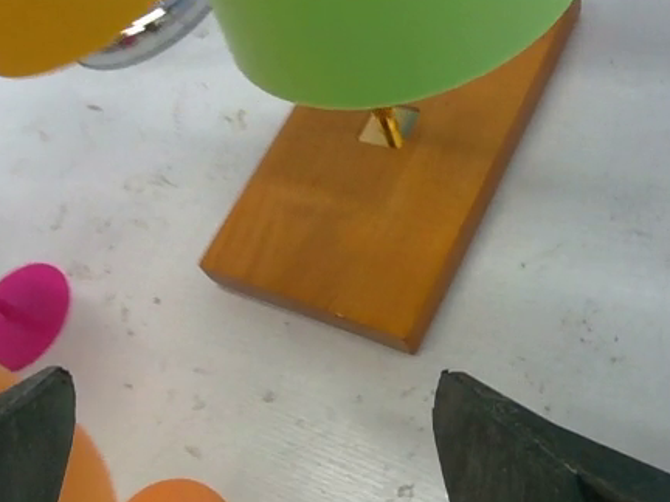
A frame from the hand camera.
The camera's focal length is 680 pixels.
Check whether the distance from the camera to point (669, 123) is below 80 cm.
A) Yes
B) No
A

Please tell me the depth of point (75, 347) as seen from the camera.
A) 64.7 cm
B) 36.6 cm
B

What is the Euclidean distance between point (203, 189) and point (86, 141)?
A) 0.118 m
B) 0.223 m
A

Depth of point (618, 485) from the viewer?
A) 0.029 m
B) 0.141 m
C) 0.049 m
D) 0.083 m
D

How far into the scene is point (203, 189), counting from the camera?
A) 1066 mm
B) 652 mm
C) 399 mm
C

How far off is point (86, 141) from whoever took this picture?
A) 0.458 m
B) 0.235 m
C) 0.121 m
A

